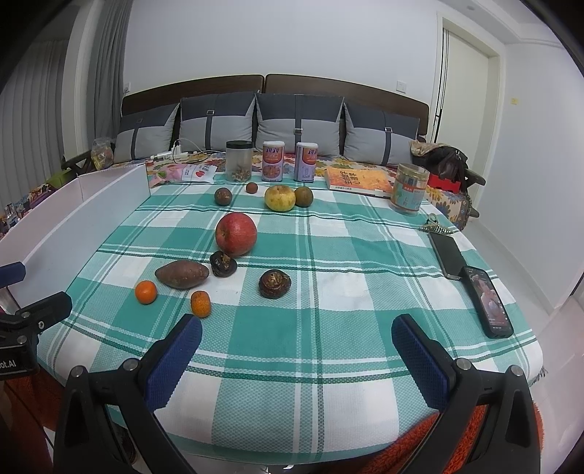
Is point 380,125 less than 200 cm away from where the picture was taken? Write 1 for yes and 0 for no.
1
How far from the camera would you say point 330,258 is? Reply in plain English.
36.8 cm from the camera.
Of point 363,271 and point 223,158, which lies nearer to the camera? Reply in plain English.
Point 363,271 is closer.
